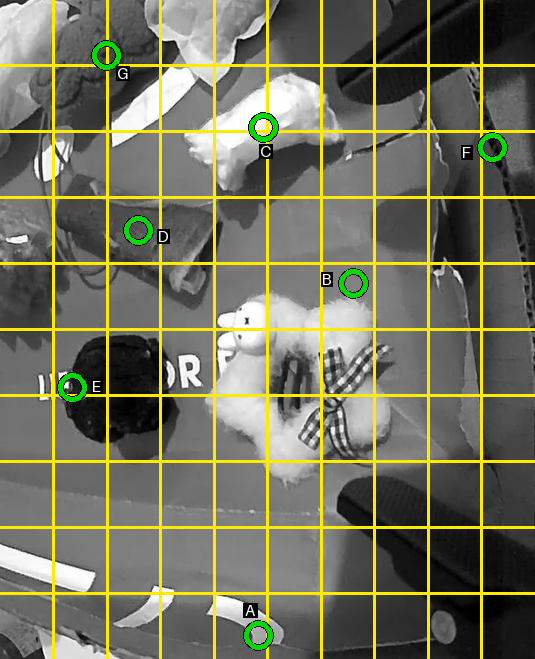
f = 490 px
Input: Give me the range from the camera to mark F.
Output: About 10.5 centimetres.
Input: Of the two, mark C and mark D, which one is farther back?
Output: Mark D.
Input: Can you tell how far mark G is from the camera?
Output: About 17.4 centimetres.
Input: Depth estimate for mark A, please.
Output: About 11.9 centimetres.
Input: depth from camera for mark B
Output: About 15.7 centimetres.
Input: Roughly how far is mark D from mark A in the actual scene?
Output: About 14.1 centimetres.
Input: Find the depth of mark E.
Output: About 17.0 centimetres.
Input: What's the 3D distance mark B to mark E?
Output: About 10.6 centimetres.
